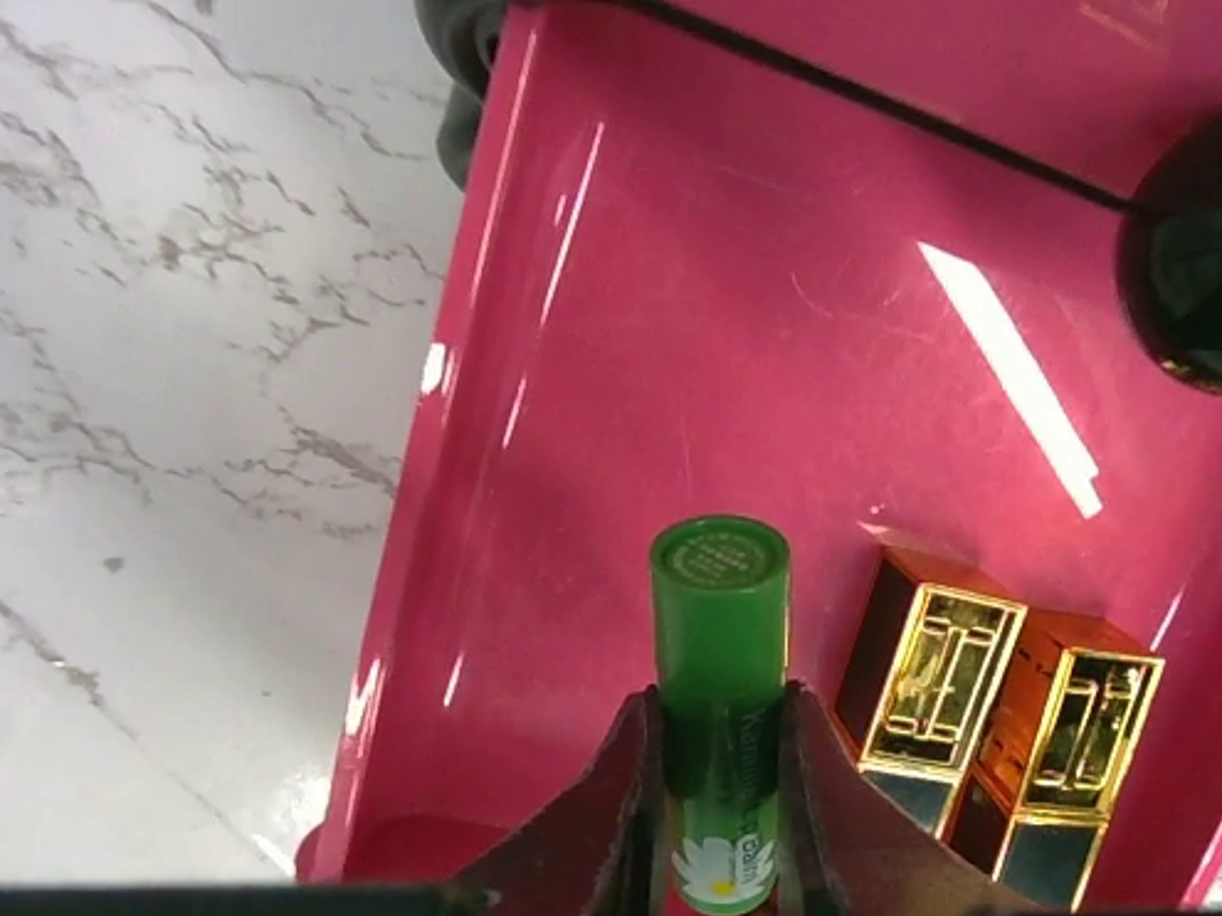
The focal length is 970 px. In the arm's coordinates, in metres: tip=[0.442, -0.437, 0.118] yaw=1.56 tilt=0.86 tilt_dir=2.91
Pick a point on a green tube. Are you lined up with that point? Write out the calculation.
Green tube: pixel (722, 665)
Going straight down, the gripper lands at: (729, 712)
Error right in the picture ≈ -0.007 m
Error up in the picture ≈ 0.011 m
Picture right, in the arm's axes = (cos(yaw), sin(yaw)) = (cos(1.56), sin(1.56)) = (0.011, 1.000)
Picture up, in the arm's axes = (-sin(yaw), cos(yaw)) = (-1.000, 0.011)
Move = error right * picture right + error up * picture up = -0.007 * (0.011, 1.000) + 0.011 * (-1.000, 0.011) = (-0.011, -0.007) m
Goal = tip + move = (0.442, -0.437) + (-0.011, -0.007) = (0.431, -0.444) m
Length of the move = sqrt((-0.011)^2 + (-0.007)^2) = 0.013 m
Lined up (within 0.02 m)? 0.013 < 0.02, so yes
